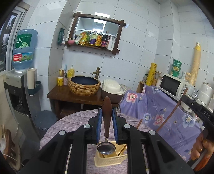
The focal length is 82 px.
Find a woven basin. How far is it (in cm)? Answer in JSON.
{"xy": [84, 85], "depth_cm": 77.1}
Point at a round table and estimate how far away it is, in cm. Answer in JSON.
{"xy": [64, 128], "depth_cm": 41.9}
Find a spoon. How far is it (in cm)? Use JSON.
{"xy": [106, 120], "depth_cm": 12.0}
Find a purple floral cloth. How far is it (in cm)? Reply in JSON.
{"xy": [160, 111], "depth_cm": 79.1}
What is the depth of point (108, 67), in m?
1.182
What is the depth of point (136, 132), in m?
0.067
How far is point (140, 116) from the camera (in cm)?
90.6
